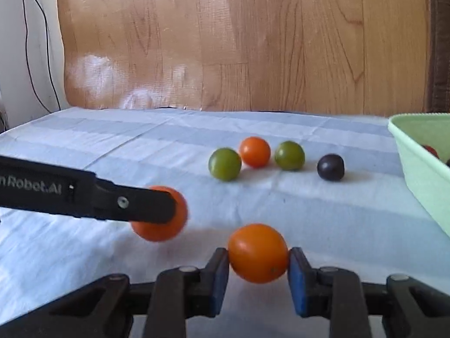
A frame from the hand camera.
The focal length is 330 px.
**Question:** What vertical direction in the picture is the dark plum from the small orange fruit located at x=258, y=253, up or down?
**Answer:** up

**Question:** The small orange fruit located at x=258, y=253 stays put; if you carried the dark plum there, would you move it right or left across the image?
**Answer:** left

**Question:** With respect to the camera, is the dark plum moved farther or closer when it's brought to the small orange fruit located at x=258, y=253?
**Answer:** closer

